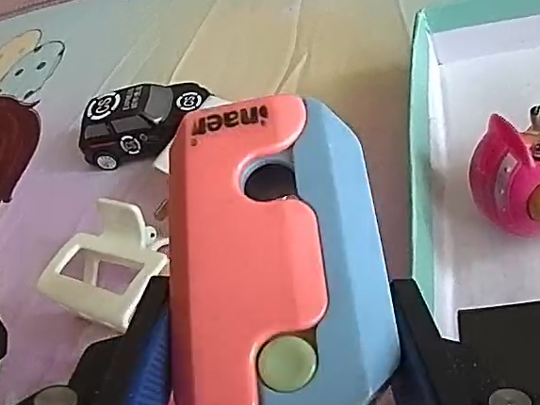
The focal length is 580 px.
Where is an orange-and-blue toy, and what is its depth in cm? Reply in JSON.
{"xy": [283, 319], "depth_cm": 9.7}
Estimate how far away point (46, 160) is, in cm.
30.7
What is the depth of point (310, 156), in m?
0.112
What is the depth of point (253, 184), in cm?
11.5
